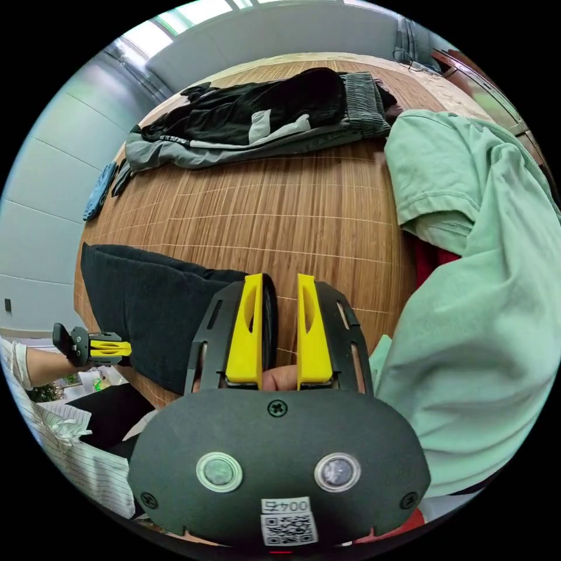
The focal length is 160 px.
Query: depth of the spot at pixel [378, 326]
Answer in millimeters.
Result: Close to 195 mm.
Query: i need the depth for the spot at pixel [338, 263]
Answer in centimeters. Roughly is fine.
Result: About 22 cm.
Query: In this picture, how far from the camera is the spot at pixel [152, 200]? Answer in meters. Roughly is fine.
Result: The depth is 0.34 m.
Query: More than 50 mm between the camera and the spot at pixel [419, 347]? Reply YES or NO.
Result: YES.
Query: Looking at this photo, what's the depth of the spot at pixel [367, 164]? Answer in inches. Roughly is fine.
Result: Somewhere near 8 in.
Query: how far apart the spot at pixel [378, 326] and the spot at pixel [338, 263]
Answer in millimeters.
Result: Roughly 103 mm in a straight line.
